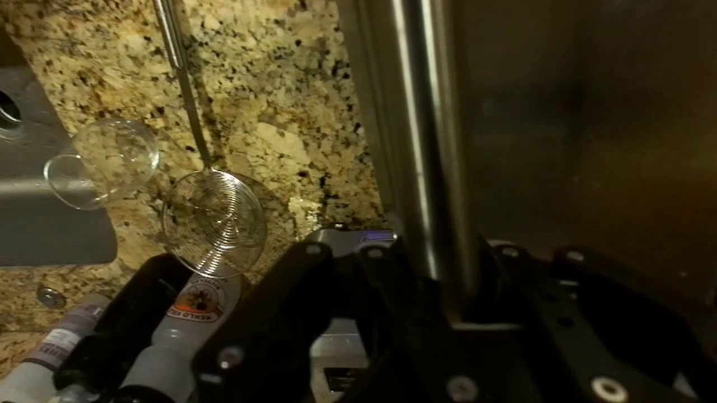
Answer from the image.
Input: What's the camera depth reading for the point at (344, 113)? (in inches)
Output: 18.4 inches
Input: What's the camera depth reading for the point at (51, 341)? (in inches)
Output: 23.3 inches
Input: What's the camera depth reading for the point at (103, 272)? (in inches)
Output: 25.7 inches
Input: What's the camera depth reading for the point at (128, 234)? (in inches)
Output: 23.8 inches
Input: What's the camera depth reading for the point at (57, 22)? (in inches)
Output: 17.7 inches
